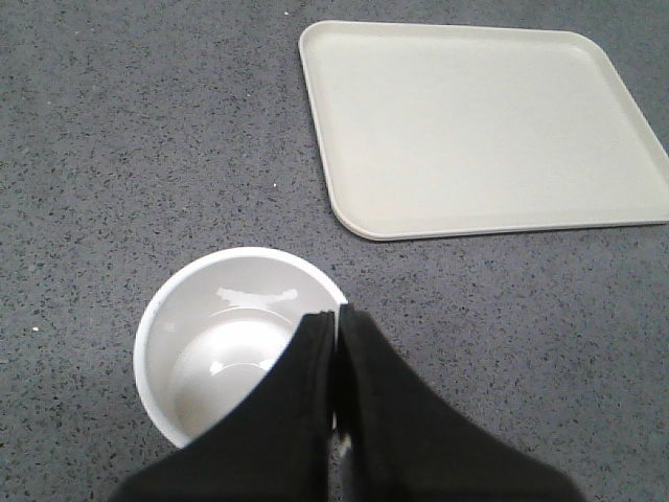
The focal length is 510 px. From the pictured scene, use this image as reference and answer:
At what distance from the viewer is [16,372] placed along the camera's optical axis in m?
0.273

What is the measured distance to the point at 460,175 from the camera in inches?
15.79

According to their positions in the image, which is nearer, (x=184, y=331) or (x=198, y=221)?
(x=184, y=331)

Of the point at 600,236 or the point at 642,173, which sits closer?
the point at 600,236

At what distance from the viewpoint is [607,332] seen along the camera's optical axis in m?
0.355

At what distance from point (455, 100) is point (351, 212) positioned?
15.6 centimetres

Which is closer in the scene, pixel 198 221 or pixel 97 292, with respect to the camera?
pixel 97 292

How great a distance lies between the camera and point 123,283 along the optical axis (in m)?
0.308

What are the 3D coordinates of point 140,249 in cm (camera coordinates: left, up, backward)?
(12.2, -1.3, -32.1)

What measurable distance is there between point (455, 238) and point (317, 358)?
0.954 ft

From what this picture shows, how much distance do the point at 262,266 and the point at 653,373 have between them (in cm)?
27.8

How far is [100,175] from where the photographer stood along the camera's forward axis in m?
0.343

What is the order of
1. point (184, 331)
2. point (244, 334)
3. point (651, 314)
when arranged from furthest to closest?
point (651, 314), point (244, 334), point (184, 331)

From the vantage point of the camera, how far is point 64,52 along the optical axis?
0.390 metres

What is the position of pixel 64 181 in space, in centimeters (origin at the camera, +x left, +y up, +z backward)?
(17.6, 3.0, -33.5)

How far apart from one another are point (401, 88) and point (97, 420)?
1.085 ft

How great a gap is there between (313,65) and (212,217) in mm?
169

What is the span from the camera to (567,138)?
17.51 inches

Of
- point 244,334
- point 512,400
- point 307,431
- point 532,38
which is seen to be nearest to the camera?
point 307,431

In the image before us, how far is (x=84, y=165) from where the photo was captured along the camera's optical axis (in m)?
0.343

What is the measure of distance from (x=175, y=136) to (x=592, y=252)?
32.0 centimetres

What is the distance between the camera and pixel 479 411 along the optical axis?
12.20 inches

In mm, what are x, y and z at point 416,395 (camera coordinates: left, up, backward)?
(-13, -26, -80)
